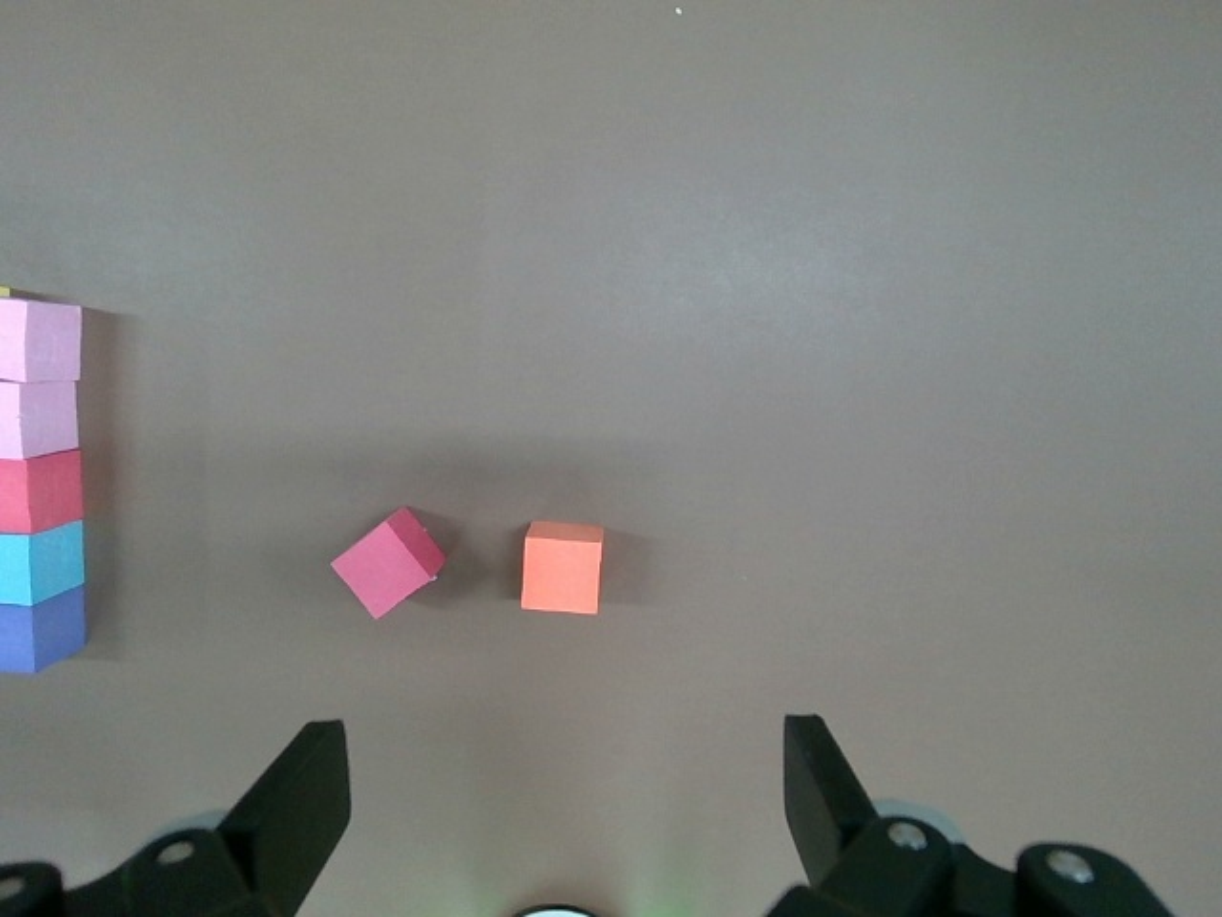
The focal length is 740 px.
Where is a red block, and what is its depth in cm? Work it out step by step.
Pixel: (41, 488)
Opposite edges: (39, 457), (42, 529)
Size in pixels = √((42 - 39)² + (529 - 457)²) = 72 px
Real size ≈ 6.0 cm
Depth = focal length × real size / size in pixels = 740 × 6.0 / 72 = 61.7 cm
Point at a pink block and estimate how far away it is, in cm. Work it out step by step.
Pixel: (396, 558)
Opposite edges: (354, 592), (428, 535)
Size in pixels = √((428 - 354)² + (592 - 535)²) = 93 px
Real size ≈ 7.4 cm
Depth = focal length × real size / size in pixels = 740 × 7.4 / 93 = 58.9 cm
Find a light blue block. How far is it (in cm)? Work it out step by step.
Pixel: (41, 564)
Opposite edges: (42, 532), (42, 600)
Size in pixels = 600 - 532 = 68 px
Real size ≈ 5.7 cm
Depth = focal length × real size / size in pixels = 740 × 5.7 / 68 = 62.0 cm
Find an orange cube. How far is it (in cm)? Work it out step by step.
Pixel: (562, 562)
Opposite edges: (523, 565), (599, 570)
Size in pixels = √((599 - 523)² + (570 - 565)²) = 76 px
Real size ≈ 6.1 cm
Depth = focal length × real size / size in pixels = 740 × 6.1 / 76 = 59.4 cm
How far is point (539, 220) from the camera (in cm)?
60.4
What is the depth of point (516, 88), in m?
0.588
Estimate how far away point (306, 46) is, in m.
0.584
